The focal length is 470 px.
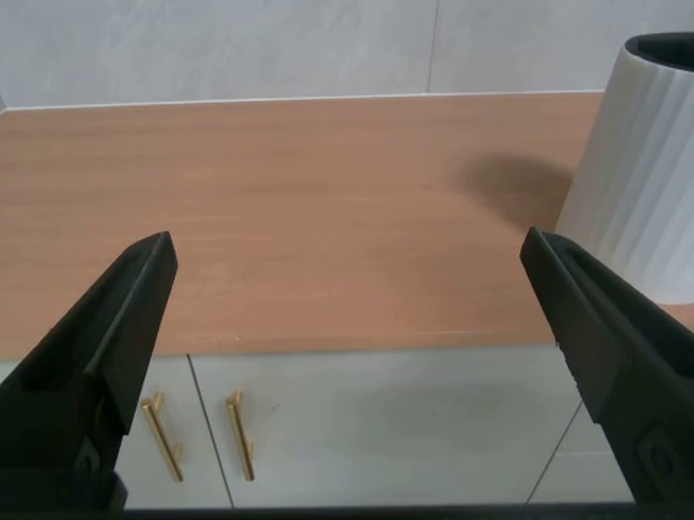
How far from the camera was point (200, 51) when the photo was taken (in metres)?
0.796

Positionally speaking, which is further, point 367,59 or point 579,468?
point 367,59

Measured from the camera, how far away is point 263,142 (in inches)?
27.76

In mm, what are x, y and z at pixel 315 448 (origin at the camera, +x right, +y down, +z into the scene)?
(-36, 216, 528)

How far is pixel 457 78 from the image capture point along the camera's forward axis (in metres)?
0.871

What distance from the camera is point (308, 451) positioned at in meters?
0.529

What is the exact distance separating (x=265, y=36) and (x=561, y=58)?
532 mm

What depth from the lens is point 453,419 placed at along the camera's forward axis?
50.5 cm

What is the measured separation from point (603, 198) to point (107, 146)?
2.157 feet

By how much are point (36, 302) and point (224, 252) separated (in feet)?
0.595

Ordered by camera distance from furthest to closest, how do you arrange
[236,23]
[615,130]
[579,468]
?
[236,23] > [579,468] > [615,130]

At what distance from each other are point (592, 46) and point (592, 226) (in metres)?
0.581

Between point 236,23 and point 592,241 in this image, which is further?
point 236,23

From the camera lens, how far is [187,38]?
0.781 m

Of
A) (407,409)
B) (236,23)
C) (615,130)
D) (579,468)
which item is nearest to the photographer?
(615,130)

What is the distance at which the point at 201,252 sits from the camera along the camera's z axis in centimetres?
48.0

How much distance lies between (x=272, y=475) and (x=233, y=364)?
0.783 ft

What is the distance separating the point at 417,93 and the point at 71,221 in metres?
0.638

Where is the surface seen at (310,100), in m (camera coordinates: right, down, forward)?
(-0.069, -0.293, 0.856)

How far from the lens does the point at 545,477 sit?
0.622 m

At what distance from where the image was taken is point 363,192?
0.586m

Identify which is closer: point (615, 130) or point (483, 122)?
point (615, 130)

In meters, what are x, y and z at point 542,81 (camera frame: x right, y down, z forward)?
(0.361, -0.331, 0.886)
